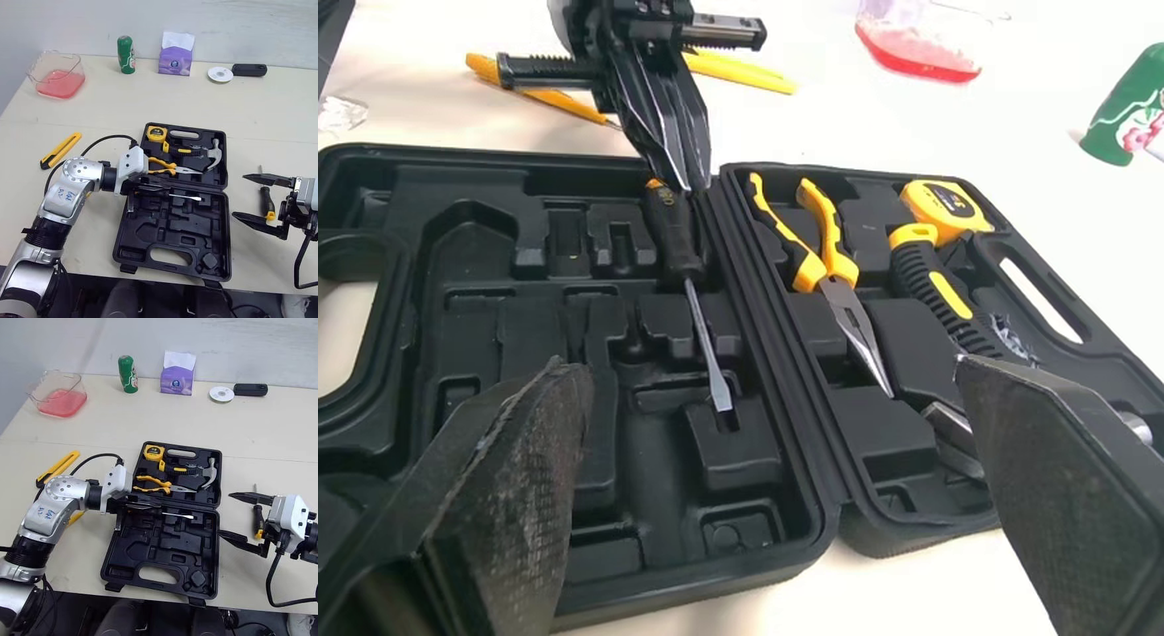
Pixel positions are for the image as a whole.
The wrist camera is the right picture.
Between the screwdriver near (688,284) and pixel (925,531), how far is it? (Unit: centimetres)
14.3
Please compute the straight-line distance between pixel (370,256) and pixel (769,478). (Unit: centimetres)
19.1
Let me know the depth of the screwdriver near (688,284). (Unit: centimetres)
24.5
